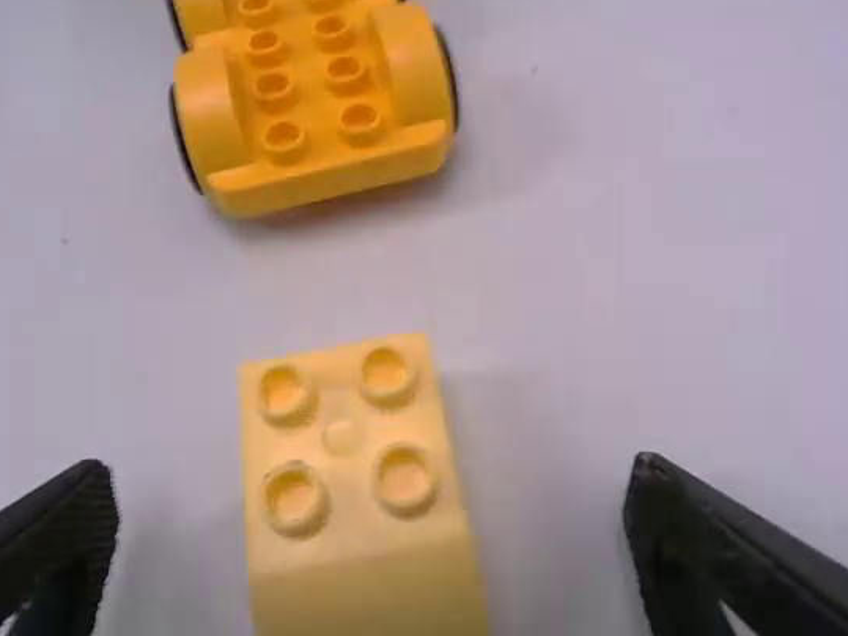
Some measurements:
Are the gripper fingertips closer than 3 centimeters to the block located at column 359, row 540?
yes
